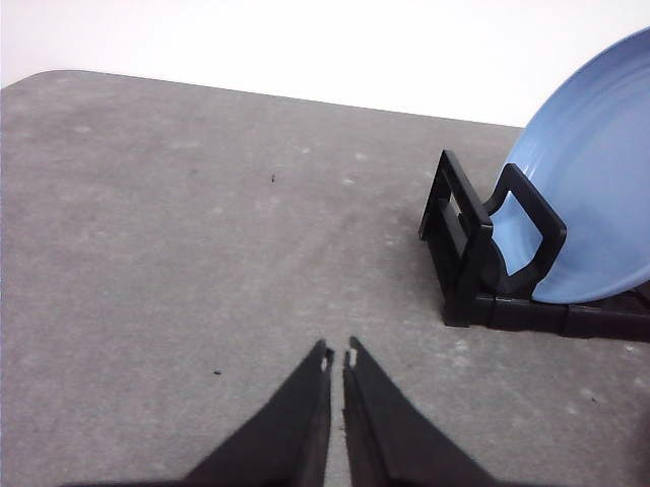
- Say whether pixel (393, 124) sits closer to the lens than pixel (191, 435) does. Answer yes or no.
- No
- How far away from the viewer does pixel (599, 226) sit? (in centimetres) Roughly is fine. Don't use digits.
- Thirty-two centimetres
- the depth at pixel (589, 73)? (in centimetres) Roughly is fine. Don't use digits.
- Thirty-six centimetres
- Next, the distance between pixel (191, 435) and pixel (579, 272). (in centimetres) Roughly is fine. Don't use digits.
- Twenty-six centimetres
- Which one is less deep in the scene, pixel (579, 272) or pixel (191, 204)?
- Pixel (579, 272)
- Tell me how far it is between pixel (589, 73) and pixel (393, 124). (in centimetres) Roughly is fine. Don't use digits.
- Thirty-three centimetres
- Please tell me the depth of pixel (471, 402) as seen from the camera. (in centimetres) Roughly is fine. Don't use digits.
- Twenty-six centimetres
